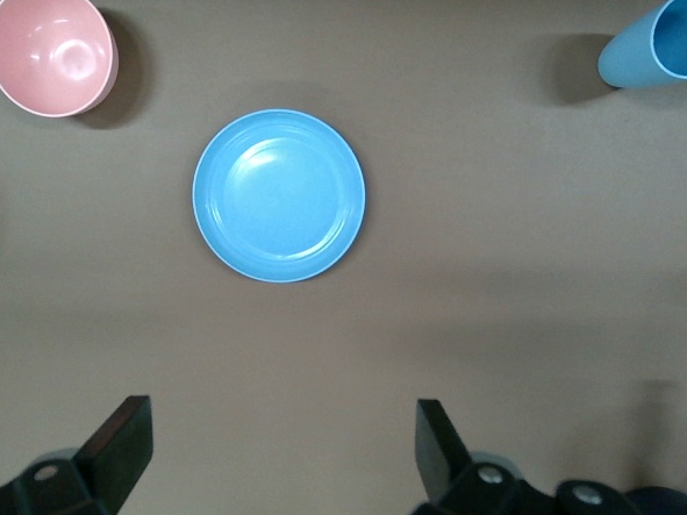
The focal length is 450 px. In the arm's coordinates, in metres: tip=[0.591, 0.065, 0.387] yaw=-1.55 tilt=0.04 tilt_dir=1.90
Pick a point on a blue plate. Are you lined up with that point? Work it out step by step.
Blue plate: pixel (277, 197)
Where the gripper would land: (317, 256)
Offset right in the picture ≈ -0.048 m
Offset up in the picture ≈ 0.070 m
Picture right, in the arm's axes = (cos(yaw), sin(yaw)) = (cos(-1.55), sin(-1.55)) = (0.021, -1.000)
Picture up, in the arm's axes = (-sin(yaw), cos(yaw)) = (1.000, 0.021)
Move = offset right × picture right + offset up × picture up = -0.048 × (0.021, -1.000) + 0.070 × (1.000, 0.021) = (0.069, 0.049) m
Target = tip + move = (0.591, 0.065) + (0.069, 0.049) = (0.660, 0.114) m
Length of the move = √(0.069² + 0.049²) = 0.085 m
Lined up (within 0.02 m)? 0.085 ≥ 0.02, so no
